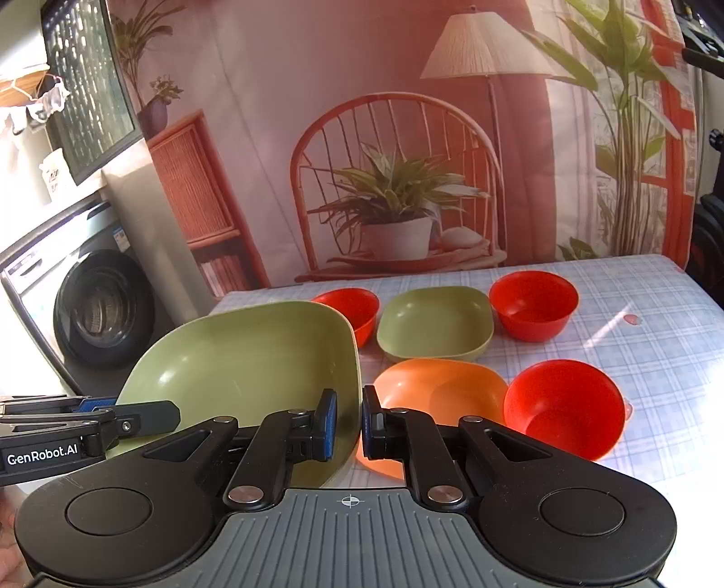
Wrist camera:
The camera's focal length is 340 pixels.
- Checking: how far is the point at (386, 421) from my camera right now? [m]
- Approximately 0.100 meters
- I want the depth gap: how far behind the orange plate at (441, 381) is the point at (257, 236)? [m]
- Approximately 0.373 meters
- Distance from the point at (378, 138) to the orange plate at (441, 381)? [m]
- Approximately 0.442 meters
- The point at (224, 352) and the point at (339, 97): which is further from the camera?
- The point at (339, 97)
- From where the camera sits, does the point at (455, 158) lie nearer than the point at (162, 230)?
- Yep
